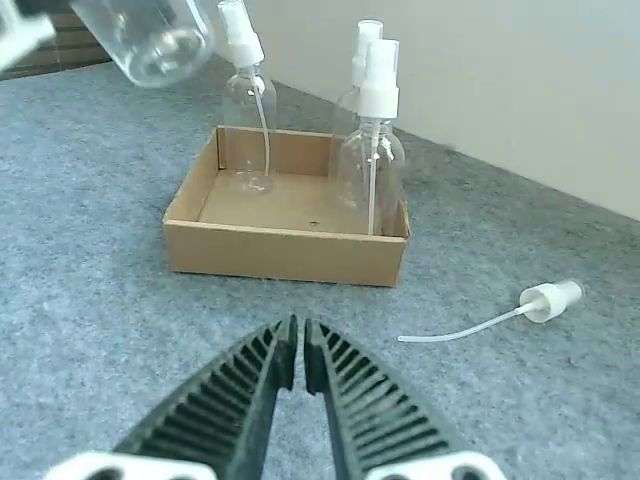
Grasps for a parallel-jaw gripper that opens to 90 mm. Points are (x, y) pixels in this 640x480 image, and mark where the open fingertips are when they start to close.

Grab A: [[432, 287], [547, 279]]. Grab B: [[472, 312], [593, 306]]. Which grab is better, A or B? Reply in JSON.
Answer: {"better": "B", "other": "misses"}

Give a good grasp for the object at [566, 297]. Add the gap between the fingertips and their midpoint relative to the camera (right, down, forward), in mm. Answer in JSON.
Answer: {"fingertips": [[513, 289], [555, 336]], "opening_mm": 43, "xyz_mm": [130, 46, 292]}

